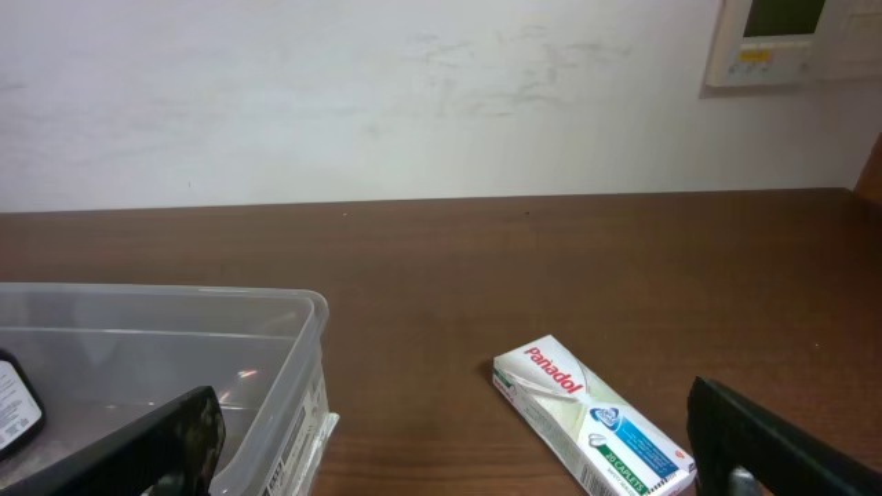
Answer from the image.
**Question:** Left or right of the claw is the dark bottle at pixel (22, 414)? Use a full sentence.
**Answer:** With the gripper as reference, the dark bottle at pixel (22, 414) sits to the left.

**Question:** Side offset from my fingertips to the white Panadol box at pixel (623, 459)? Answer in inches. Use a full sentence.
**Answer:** To line the gripper up with the white Panadol box at pixel (623, 459), it needs to move 3.9 in to the right.

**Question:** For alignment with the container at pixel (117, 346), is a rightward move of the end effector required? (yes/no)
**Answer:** No.

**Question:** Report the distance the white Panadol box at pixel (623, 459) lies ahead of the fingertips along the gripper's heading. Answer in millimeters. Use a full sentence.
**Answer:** The remaining forward travel before the fingers are even with the white Panadol box at pixel (623, 459) is 96 mm.

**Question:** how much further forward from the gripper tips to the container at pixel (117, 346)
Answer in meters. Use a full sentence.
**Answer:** Along where the gripper points, the separation between its tips and the container at pixel (117, 346) is 0.163 m.

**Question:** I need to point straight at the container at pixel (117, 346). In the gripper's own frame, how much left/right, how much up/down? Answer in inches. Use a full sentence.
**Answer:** The in-plane displacement from the gripper axis to the container at pixel (117, 346) amounts to 8.3 in to the left and 4.3 in down.

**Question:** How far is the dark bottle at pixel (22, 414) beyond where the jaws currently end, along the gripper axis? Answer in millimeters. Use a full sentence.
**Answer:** The remaining forward travel before the fingers are even with the dark bottle at pixel (22, 414) is 141 mm.

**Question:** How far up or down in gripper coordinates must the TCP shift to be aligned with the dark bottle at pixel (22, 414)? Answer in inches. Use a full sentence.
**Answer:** The gripper's vertical error to the dark bottle at pixel (22, 414), expressed in its own frame, is 5.7 in down.

